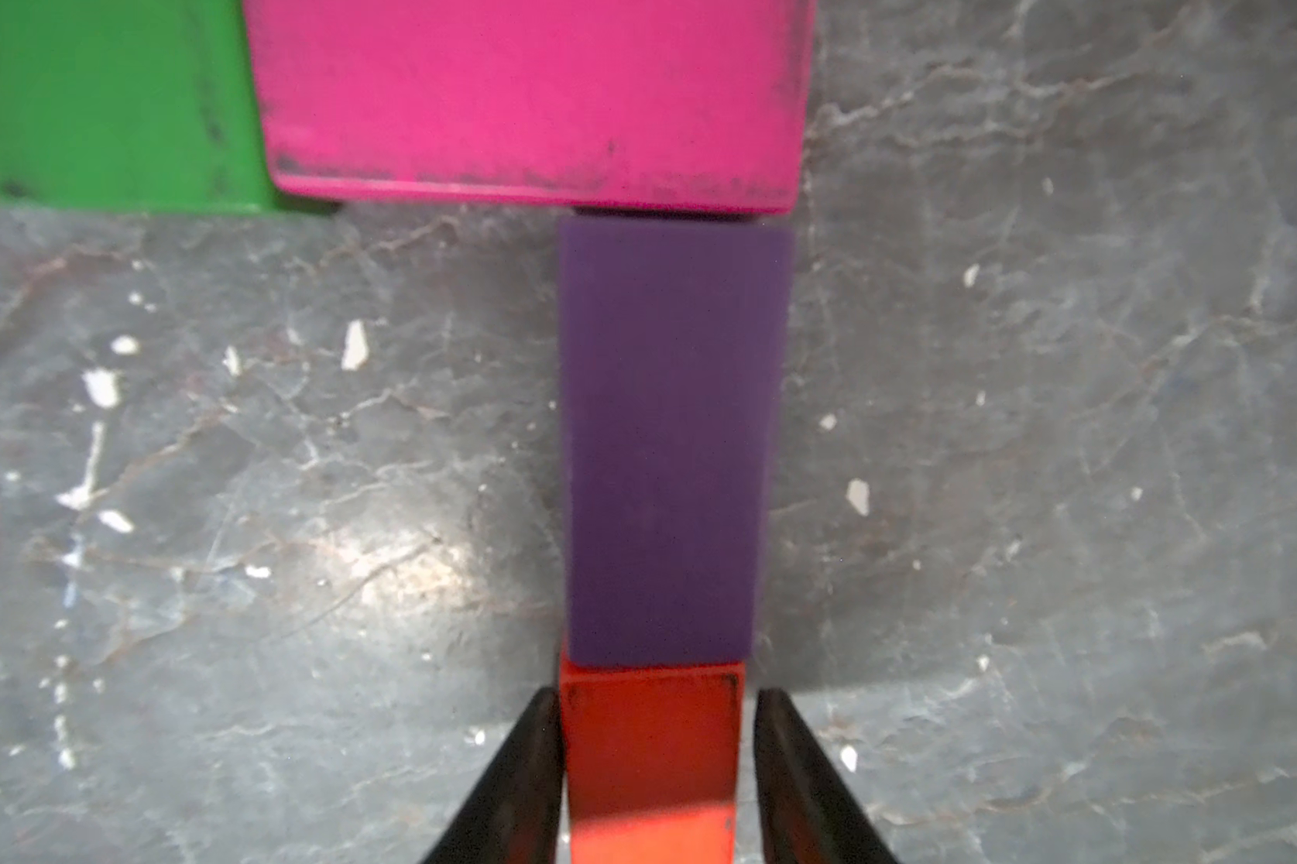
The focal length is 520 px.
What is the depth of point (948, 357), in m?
0.086
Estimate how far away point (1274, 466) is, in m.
0.098
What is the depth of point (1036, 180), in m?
0.080
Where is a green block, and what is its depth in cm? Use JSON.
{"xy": [99, 40], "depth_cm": 5.2}
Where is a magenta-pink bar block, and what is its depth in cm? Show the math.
Location: (533, 76)
Edge pixels: (255, 80), (807, 80)
Size in the image = 807 - 255 = 552 px
True size ~ 5.9 cm
Distance from the camera = focal length * true size / size in the image = 520 * 5.9 / 552 = 5.6 cm
